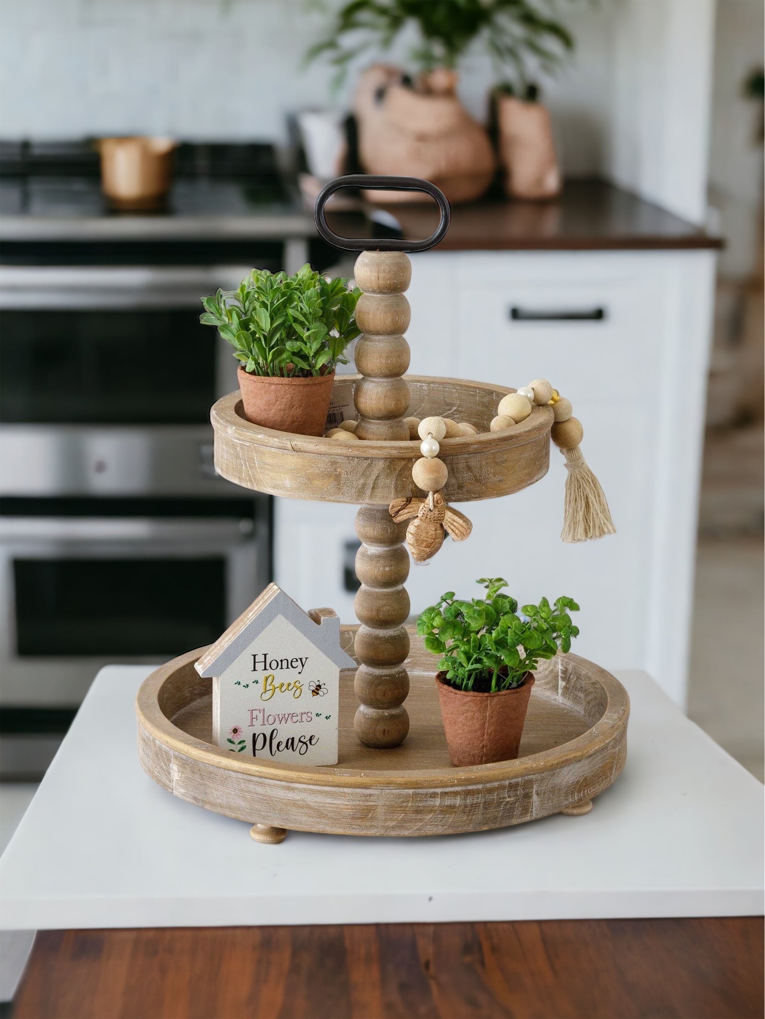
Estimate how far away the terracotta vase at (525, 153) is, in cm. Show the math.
Opposite edges: (514, 96), (533, 199)
Real size ≈ 23.1 cm
Apparent size = √((533 − 514)² + (199 − 96)²) = 105 px
Focal length ≈ 1170 px
Distance = focal length × real size ÷ apparent size = 1170 × 23.1 ÷ 105 = 257.4 cm
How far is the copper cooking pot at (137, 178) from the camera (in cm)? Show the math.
Opposite edges: (98, 144), (175, 144)
Real size ≈ 15.4 cm
Apparent size = 175 − 98 = 77 px
Distance = focal length × real size ÷ apparent size = 1170 × 15.4 ÷ 77 = 234.0 cm
